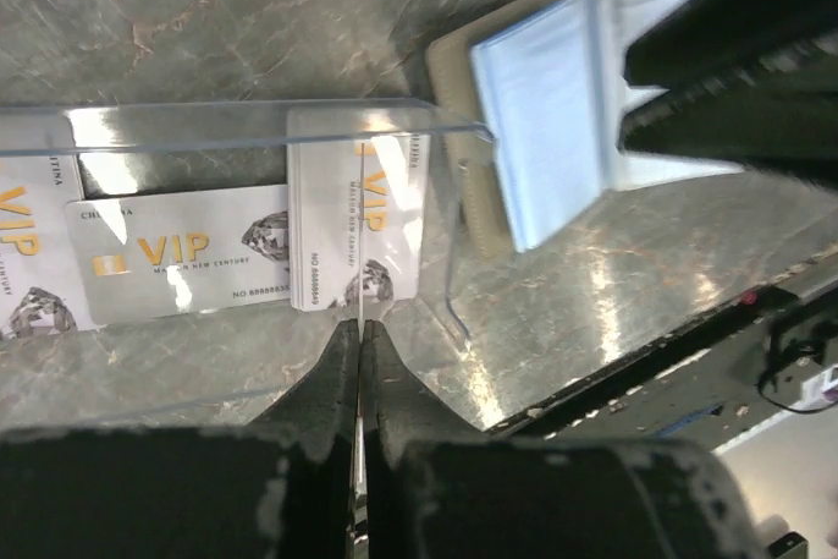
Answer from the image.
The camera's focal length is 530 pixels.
The along-axis distance from the fingertips to the white credit card at (182, 252) works out to 7 centimeters.
The white credit card at (182, 252) lies to the gripper's left.
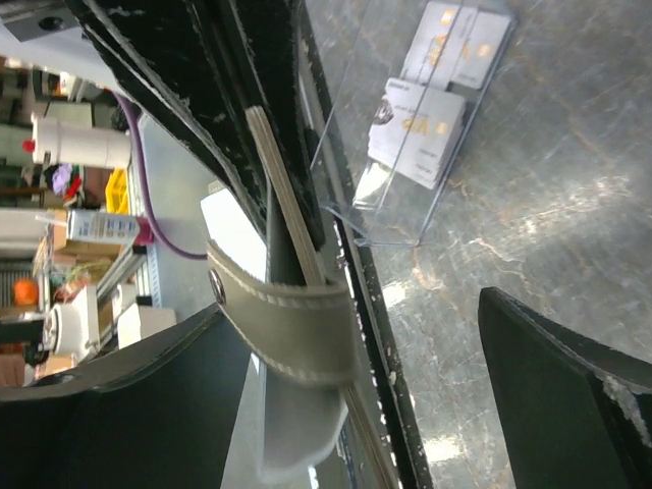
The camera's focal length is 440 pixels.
The along-axis distance from the fingertips to the white credit card at (440, 40) works out to 28 centimeters.
The white credit card at (440, 40) lies to the gripper's right.
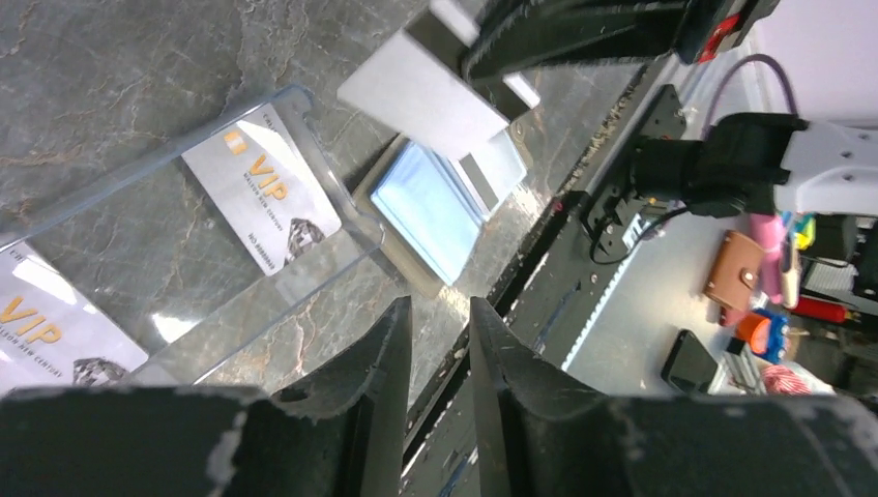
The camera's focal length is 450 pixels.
The along-axis distance from the fingertips to the white credit card at (247, 165) works out to 12 centimeters.
The white credit card at (247, 165) lies to the gripper's left.
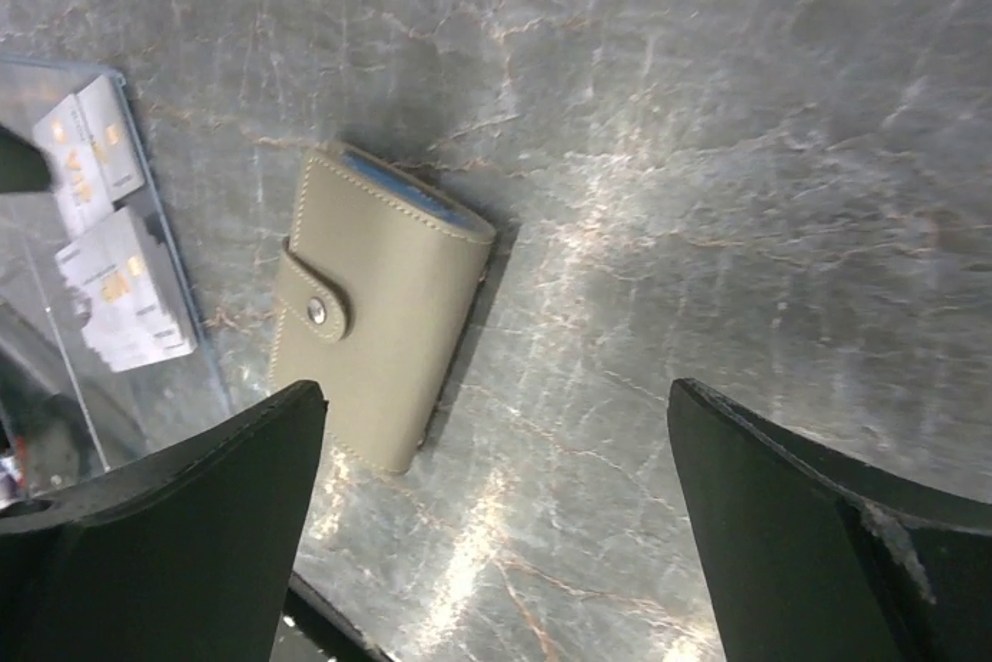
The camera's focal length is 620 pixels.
The along-axis distance from the fingertips to the white credit card at (109, 135) works out to 18 centimeters.
The taupe card holder at (388, 245) lies to the gripper's left.
